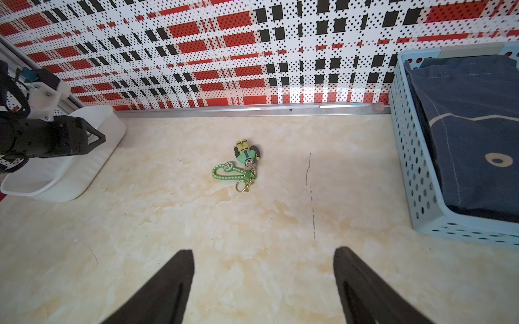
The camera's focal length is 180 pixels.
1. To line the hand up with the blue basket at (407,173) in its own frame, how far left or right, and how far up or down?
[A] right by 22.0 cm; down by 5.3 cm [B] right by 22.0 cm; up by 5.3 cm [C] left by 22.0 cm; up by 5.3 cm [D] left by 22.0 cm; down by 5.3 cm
A
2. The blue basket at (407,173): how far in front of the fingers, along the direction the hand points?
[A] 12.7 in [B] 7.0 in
B
